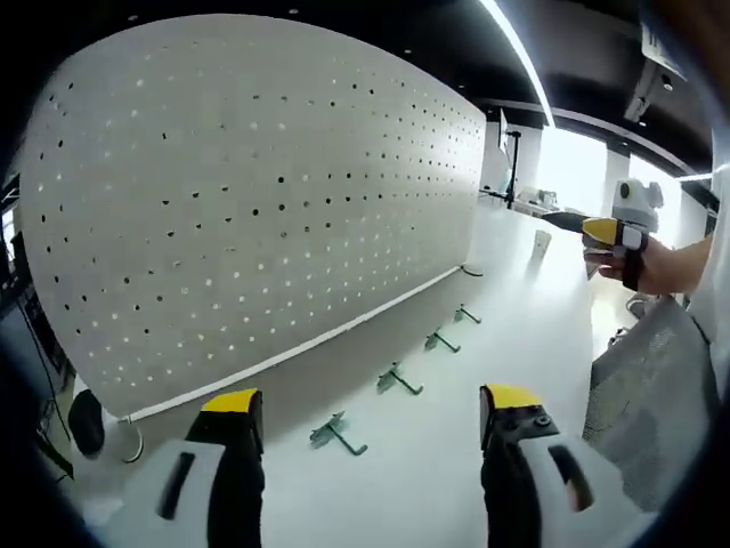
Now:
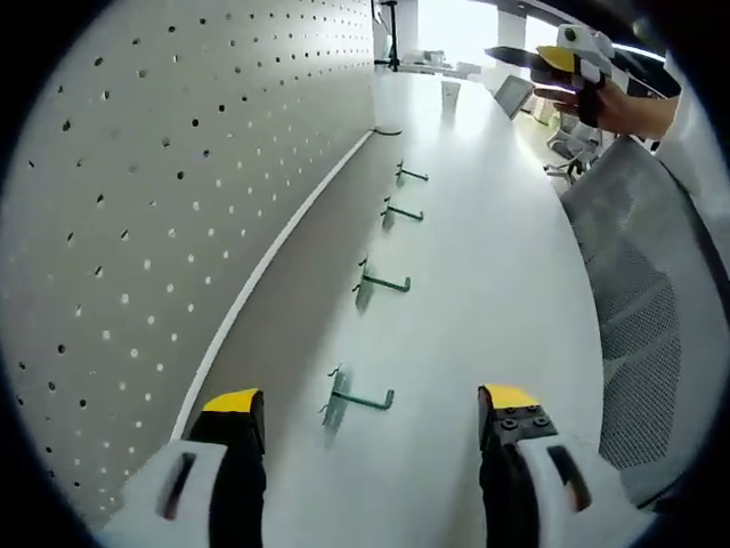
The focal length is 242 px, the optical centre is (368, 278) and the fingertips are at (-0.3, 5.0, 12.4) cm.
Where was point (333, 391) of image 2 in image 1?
[328, 424]
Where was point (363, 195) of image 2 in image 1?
[423, 318]
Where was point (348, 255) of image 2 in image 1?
[388, 355]
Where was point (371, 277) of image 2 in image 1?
[396, 375]
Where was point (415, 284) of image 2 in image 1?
[426, 393]
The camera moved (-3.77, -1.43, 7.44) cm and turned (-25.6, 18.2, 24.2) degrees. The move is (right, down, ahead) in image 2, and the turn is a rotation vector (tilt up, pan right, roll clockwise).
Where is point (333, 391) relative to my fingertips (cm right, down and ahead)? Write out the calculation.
Match in image 1: (328, 424)
Lens distortion: too large to triangulate
Estimated depth: about 15.0 cm
Right of the camera: about -2.4 cm
Down from the camera: about 7.7 cm
Offset = (right, down, depth) - fingertips = (-2.4, 7.7, 15.0) - (-0.3, 5.0, 12.4) = (-2.1, 2.7, 2.6) cm
Between the fingers? no
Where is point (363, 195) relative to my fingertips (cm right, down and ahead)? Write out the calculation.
Match in image 1: (423, 318)
Lens distortion: too large to triangulate
Estimated depth: about 28.5 cm
Right of the camera: about -0.7 cm
Down from the camera: about -10.2 cm
Offset = (right, down, depth) - fingertips = (-0.7, -10.2, 28.5) - (-0.3, 5.0, 12.4) = (-0.4, -15.2, 16.1) cm
Between the fingers? no
